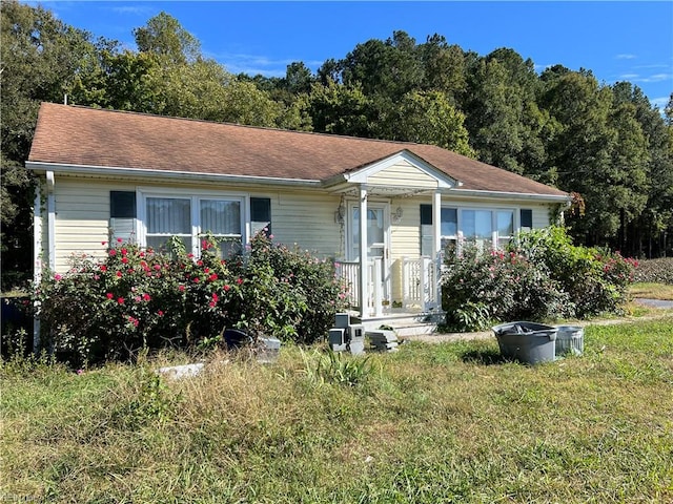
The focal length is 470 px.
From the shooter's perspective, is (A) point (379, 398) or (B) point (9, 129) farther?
(B) point (9, 129)

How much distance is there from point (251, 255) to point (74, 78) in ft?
75.0

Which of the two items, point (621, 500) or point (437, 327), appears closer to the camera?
point (621, 500)

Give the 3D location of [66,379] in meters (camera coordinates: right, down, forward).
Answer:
(-3.26, 1.54, 5.67)

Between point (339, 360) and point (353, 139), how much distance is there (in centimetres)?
968

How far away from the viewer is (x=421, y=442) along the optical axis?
12.2 ft

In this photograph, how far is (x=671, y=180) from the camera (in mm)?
31578

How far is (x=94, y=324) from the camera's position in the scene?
6.33m

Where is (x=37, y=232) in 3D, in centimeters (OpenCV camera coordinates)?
(-459, -30, 720)

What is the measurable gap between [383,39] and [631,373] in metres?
37.3

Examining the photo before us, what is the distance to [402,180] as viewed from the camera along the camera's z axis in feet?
29.0

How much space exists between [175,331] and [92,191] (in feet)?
8.93

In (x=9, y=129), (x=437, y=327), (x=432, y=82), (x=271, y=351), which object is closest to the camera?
(x=271, y=351)

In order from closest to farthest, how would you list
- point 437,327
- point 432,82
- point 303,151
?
point 437,327 → point 303,151 → point 432,82

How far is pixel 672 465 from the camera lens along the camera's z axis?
336 cm

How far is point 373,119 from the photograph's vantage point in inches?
1188

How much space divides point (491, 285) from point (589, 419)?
5.18m

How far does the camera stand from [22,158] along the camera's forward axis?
22328mm

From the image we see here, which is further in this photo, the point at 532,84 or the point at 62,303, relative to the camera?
the point at 532,84

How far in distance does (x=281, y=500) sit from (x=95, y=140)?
7.78 metres

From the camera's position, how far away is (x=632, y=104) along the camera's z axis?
114 ft

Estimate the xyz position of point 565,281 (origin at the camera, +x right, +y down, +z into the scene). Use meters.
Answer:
(5.08, 0.67, 10.41)

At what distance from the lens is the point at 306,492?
3.05 m
